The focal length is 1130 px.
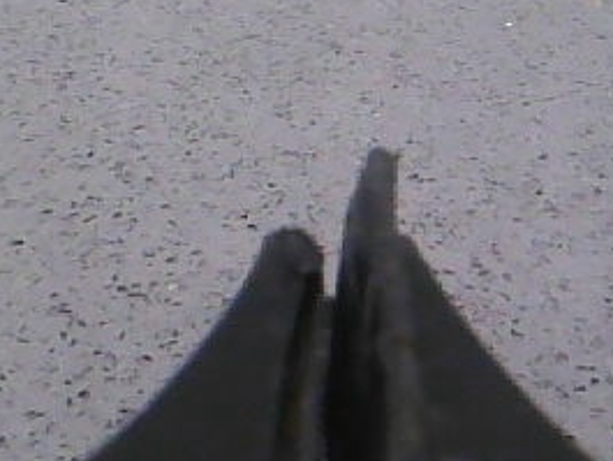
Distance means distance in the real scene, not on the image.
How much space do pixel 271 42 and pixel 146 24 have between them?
0.04 meters

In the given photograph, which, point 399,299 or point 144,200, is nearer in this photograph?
point 399,299

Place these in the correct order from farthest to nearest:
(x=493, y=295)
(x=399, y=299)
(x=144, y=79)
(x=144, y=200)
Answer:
(x=144, y=79), (x=144, y=200), (x=493, y=295), (x=399, y=299)

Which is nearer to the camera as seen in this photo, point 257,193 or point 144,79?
point 257,193

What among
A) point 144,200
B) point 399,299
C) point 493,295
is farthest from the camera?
point 144,200

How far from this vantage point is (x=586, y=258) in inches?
10.92

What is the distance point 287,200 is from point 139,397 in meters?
0.08

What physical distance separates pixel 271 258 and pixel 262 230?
16.0 centimetres

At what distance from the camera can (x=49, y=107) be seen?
32.2cm

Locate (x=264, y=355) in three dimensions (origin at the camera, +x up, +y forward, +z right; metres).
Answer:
(-0.010, 0.095, -0.003)

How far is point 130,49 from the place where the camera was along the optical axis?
358mm

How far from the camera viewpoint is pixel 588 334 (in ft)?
0.83

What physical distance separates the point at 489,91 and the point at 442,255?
9.4cm

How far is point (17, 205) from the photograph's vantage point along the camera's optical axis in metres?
0.28

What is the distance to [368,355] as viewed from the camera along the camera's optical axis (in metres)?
0.10

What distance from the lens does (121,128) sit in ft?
1.03

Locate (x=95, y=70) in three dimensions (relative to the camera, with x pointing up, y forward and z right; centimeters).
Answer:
(4.8, 34.4, -6.4)

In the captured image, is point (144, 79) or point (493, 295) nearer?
point (493, 295)

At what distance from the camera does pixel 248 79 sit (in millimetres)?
345

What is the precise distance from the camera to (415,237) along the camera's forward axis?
0.28 metres

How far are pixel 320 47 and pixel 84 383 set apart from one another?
17.1 cm

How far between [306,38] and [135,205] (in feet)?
0.38

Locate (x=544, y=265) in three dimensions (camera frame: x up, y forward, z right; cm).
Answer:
(-0.8, 27.4, 5.7)
